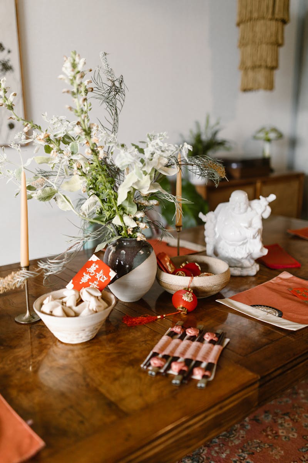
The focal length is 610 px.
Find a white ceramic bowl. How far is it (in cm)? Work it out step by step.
Position in the image: (74, 323)
Opposite edges: (42, 321), (105, 319)
Size in the image = √((105 - 42)² + (321 - 319)²) = 63 px
Actual size ≈ 14.3 cm
Depth = focal length · actual size / size in the image = 610 · 14.3 / 63 = 138.5 cm
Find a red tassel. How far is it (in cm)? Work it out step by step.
Position in the image: (143, 319)
Opposite edges: (124, 321), (179, 312)
Size in the image = √((179 - 124)² + (321 - 312)²) = 56 px
Actual size ≈ 14.1 cm
Depth = focal length · actual size / size in the image = 610 · 14.1 / 56 = 153.6 cm
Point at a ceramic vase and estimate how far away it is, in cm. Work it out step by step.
Position in the image: (131, 268)
Opposite edges: (129, 238), (133, 301)
Size in the image = √((133 - 129)² + (301 - 238)²) = 63 px
Actual size ≈ 16.5 cm
Depth = focal length · actual size / size in the image = 610 · 16.5 / 63 = 159.8 cm
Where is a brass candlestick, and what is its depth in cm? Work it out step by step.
Position in the image: (28, 313)
Opposite edges: (25, 266), (27, 323)
Size in the image = √((27 - 25)² + (323 - 266)²) = 57 px
Actual size ≈ 14.3 cm
Depth = focal length · actual size / size in the image = 610 · 14.3 / 57 = 153.0 cm
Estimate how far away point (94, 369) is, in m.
1.340
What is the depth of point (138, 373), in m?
1.324
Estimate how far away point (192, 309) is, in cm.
158.2
